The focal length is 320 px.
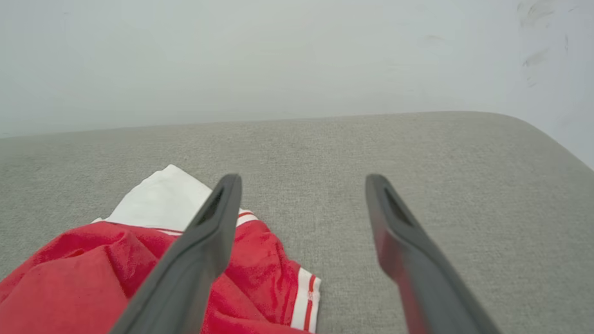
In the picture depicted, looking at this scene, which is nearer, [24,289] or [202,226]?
[202,226]

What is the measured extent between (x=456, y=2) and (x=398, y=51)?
122 mm

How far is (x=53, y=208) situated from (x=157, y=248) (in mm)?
183

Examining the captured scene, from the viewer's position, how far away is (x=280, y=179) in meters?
0.333

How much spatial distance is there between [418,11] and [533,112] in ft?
1.109

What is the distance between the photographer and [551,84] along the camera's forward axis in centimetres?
60.5

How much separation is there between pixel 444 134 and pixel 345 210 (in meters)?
0.199

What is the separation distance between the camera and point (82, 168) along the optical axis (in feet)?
1.247

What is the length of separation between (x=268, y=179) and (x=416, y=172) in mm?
157

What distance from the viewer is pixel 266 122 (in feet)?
1.542

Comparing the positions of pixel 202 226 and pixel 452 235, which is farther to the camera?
pixel 452 235

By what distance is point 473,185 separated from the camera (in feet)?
1.024

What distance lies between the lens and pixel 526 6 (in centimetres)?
52.9

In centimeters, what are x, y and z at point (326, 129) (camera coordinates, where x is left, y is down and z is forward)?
(-4.1, -5.3, 43.6)

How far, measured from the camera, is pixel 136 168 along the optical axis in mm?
370

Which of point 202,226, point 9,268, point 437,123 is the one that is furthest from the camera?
point 437,123

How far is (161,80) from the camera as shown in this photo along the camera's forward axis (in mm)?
605

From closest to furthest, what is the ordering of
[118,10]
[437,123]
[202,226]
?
[202,226] → [437,123] → [118,10]

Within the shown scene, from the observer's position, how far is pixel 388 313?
0.211 m

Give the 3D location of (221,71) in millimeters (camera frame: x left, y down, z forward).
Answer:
(144, -182, 593)

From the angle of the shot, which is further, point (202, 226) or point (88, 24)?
point (88, 24)

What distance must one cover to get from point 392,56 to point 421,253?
0.569 meters

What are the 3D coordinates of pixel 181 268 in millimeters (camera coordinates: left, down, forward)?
(26, 23, 71)
